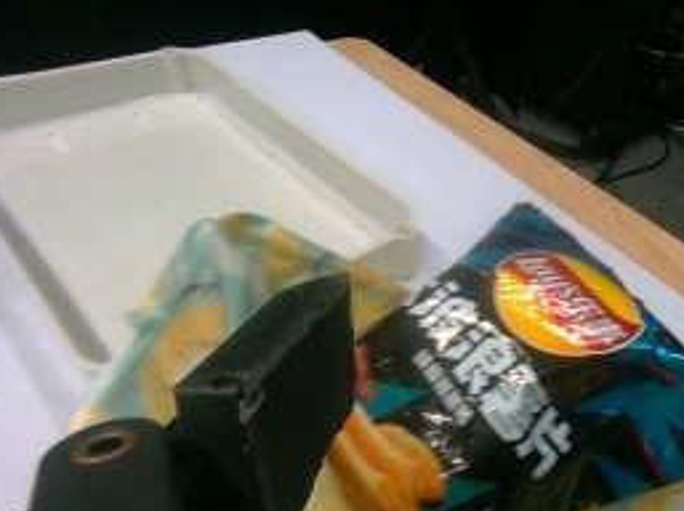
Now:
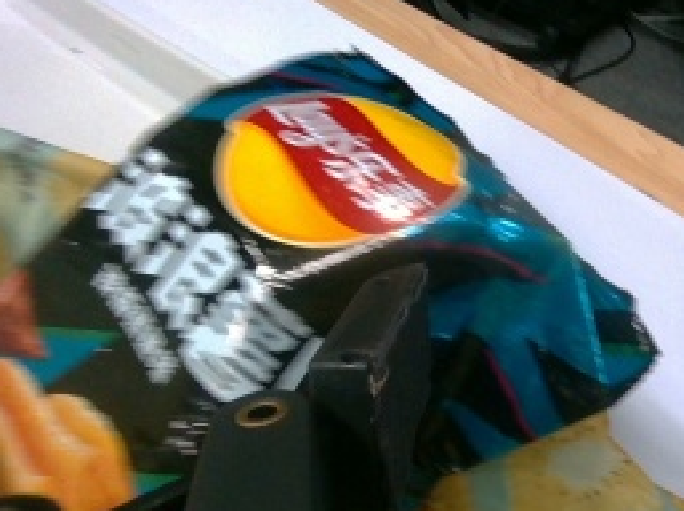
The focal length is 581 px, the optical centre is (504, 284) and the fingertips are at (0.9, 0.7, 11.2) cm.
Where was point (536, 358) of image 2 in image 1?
[672, 433]
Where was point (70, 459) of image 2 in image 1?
[400, 464]
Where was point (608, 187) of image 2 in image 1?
[677, 304]
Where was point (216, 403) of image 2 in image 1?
[501, 441]
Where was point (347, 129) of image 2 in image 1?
[564, 278]
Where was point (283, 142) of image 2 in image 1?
[532, 286]
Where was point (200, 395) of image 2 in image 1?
[491, 435]
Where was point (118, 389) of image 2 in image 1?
[431, 426]
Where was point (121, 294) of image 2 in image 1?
[433, 368]
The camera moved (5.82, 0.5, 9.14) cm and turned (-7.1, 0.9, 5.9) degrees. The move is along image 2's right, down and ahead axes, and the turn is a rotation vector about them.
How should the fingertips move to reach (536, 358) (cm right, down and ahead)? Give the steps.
Same point in image 1: (672, 433)
Lens distortion: small
Corrected for the turn = (672, 433) rotated by (7.1, -0.9, -5.9) degrees = (669, 341)
Disparity in x = 669 − 536 = 133 px
Pixels from centre = 669 − 504 = 165 px
Depth = (focal length × move right − pixels from centre × move ahead) ÷ disparity = (581 × 5.82 − 165 × 9.14) ÷ 133 = (3381.42 − 1508.1) ÷ 133 = 1873.32 ÷ 133 = 14.1 cm
Right of the camera = (x − centre x) × depth ÷ focal length = (536 − 504) × 14.1 ÷ 581 = 0.8 cm
Down from the camera = (y − centre y) × depth ÷ focal length = (358 − 284) × 14.1 ÷ 581 = 1.8 cm
Offset = (right, down, depth) − fingertips = (0.8, 1.8, 14.1) − (0.9, 0.7, 11.2) = (-0.1, 1.1, 2.9) cm
Would closing now pinch that exact spot? no
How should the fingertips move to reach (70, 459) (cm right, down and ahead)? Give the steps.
Same point in image 1: (400, 464)
Lens distortion: small
Corrected for the turn = (400, 464) rotated by (7.1, -0.9, -5.9) degrees = (409, 398)
Disparity in x = 409 − 70 = 339 px
Pixels from centre = 409 − 504 = -95 px
Depth = (focal length × move right − pixels from centre × move ahead) ÷ disparity = (581 × 5.82 − (-95) × 9.14) ÷ 339 = (3381.42 − (-868.3)) ÷ 339 = 4249.72 ÷ 339 = 12.5 cm
Right of the camera ≈ -9.5 cm
Down from the camera ≈ 3.8 cm
Offset = (right, down, depth) − fingertips = (-9.5, 3.8, 12.5) − (0.9, 0.7, 11.2) = (-10.4, 3.1, 1.3) cm
Would closing now pinch that exact spot? no
